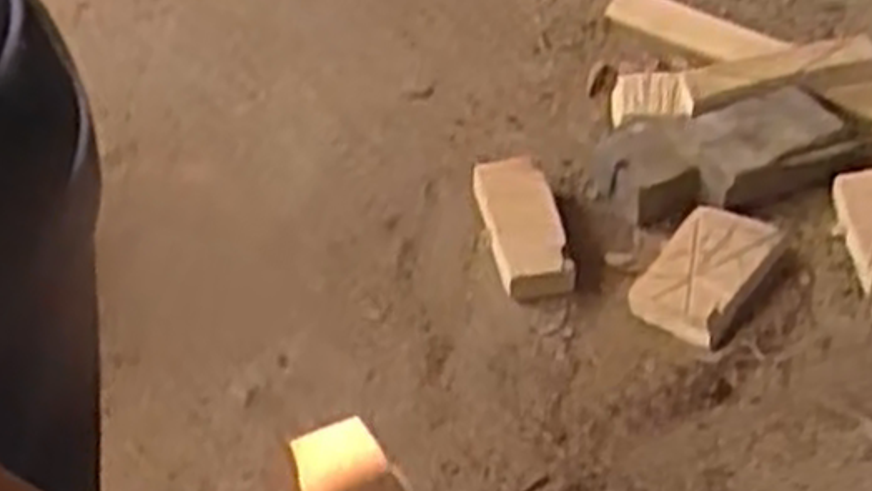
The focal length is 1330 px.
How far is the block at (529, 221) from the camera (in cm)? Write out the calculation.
Edge pixels: (503, 159), (546, 298)
True span ≈ 9.3 cm
Span in the image = sqrt((546 - 503)^2 + (298 - 159)^2) = 145 px
Distance = focal length * true span / span in the image = 1330 * 9.3 / 145 = 85.3 cm
